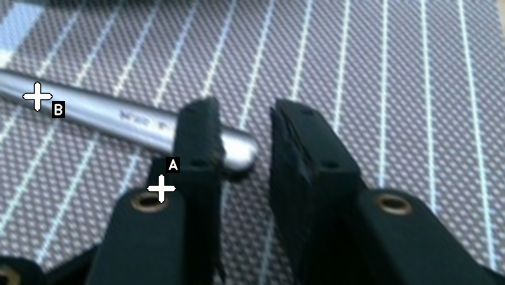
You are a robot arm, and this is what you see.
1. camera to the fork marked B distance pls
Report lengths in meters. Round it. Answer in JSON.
{"value_m": 0.12}
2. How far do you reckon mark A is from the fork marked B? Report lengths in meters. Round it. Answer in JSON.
{"value_m": 0.07}
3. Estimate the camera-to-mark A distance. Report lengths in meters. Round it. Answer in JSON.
{"value_m": 0.07}
